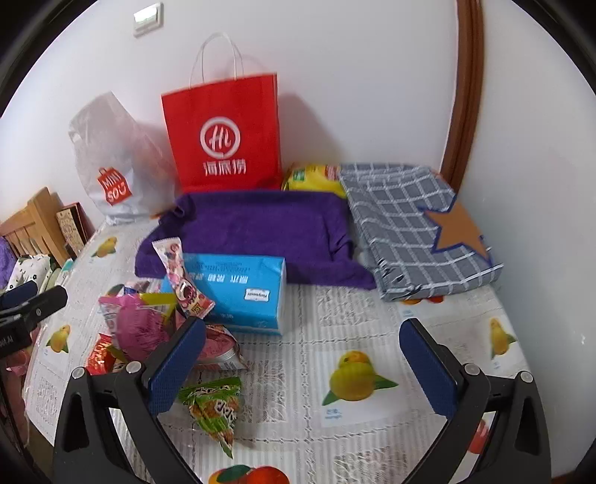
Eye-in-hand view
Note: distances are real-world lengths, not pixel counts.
Q1. Now find how far the spot at column 235, row 92 is from the spot at column 307, row 377.
A1. roughly 44.9 cm

Q2. Now find how far the spot at column 172, row 363 is from the spot at column 311, row 178.
A2. roughly 45.9 cm

Q3. Now find how far the spot at column 174, row 274 is from the spot at column 476, row 287.
A3. roughly 44.7 cm

Q4. camera to the spot at column 476, row 287 distance pls
A4. It's roughly 30.3 cm from the lens.

Q5. What is the depth value of the spot at column 311, row 178?
A5. Close to 47.7 cm.

Q6. Identify whichever of the spot at column 174, row 274 and the spot at column 172, row 363 lies farther from the camera.
A6. The spot at column 174, row 274.

